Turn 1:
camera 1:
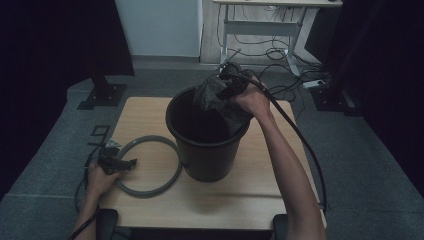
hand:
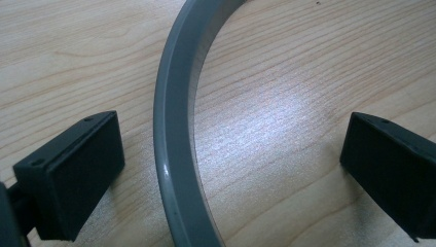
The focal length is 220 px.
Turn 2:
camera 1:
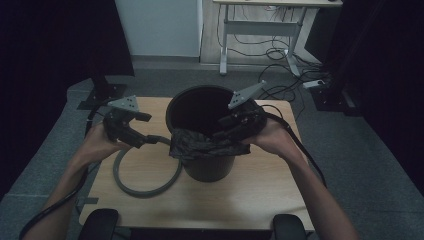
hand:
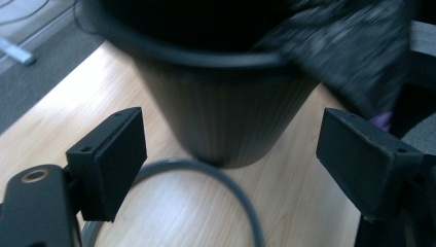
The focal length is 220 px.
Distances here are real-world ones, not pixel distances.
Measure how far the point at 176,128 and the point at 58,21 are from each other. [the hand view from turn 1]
The point at 176,128 and the point at 58,21 are 0.108 m apart.
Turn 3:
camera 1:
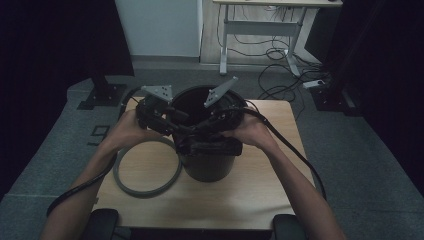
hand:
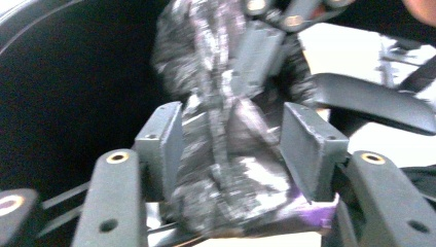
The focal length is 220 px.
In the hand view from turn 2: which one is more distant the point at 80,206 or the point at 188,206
Depth comparison of the point at 80,206 and the point at 188,206: the farther is the point at 188,206.
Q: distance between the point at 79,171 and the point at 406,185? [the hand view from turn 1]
The distance from the point at 79,171 to the point at 406,185 is 0.091 m.
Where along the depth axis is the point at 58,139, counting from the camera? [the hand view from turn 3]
The point at 58,139 has a depth from the camera of 0.235 m.
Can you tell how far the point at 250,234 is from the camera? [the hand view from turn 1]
Relative to the camera, the point at 250,234 sits at a depth of 0.085 m.
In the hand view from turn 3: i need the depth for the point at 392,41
In camera coordinates, the point at 392,41 has a depth of 1.517 m.
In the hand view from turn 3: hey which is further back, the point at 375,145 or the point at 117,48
Of the pair the point at 375,145 and the point at 117,48, the one farther out is the point at 375,145.
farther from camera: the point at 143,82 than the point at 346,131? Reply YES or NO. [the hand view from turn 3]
NO
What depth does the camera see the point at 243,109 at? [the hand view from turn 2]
The distance between the camera and the point at 243,109 comes out to 0.198 m.
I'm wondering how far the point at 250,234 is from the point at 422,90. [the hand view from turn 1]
The Euclidean distance from the point at 422,90 to the point at 250,234 measures 0.111 m.
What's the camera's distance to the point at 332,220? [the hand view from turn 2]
The camera sees the point at 332,220 at a depth of 0.329 m.
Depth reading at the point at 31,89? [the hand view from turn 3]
From where the picture was taken, the point at 31,89 is about 0.202 m away.
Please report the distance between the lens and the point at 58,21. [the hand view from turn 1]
The point at 58,21 sits 0.126 m from the camera.
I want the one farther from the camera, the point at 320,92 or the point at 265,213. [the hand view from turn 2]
As for the point at 320,92 and the point at 265,213, the farther away is the point at 320,92.
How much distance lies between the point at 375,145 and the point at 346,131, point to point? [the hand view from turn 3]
As the crow flies, the point at 375,145 to the point at 346,131 is 0.872 m.
